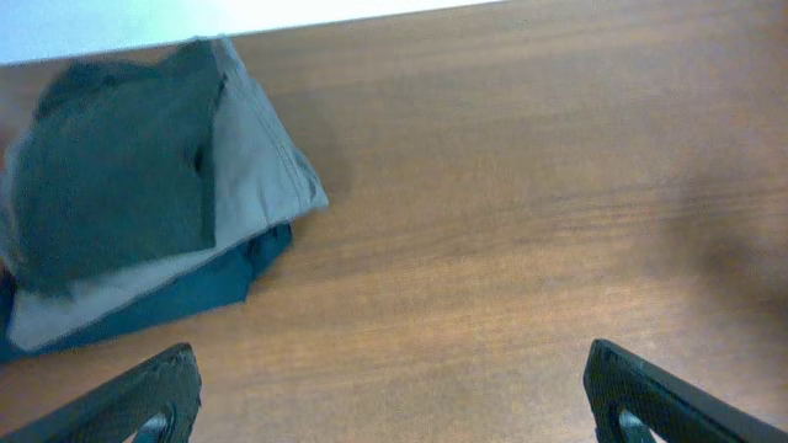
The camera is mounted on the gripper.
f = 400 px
the wrinkled cloth at pixel <269, 188> left-right offset - left 112 mm
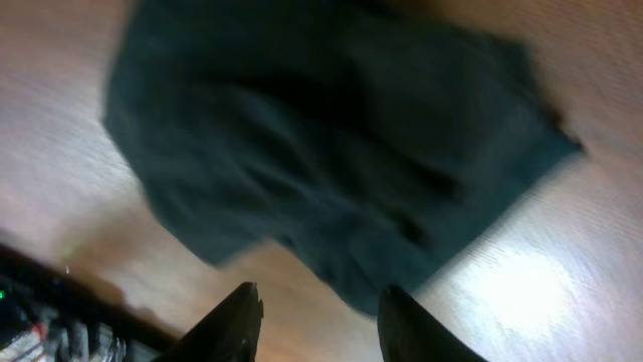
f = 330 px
the wrinkled cloth at pixel <327, 125> left-right offset - right 4 mm
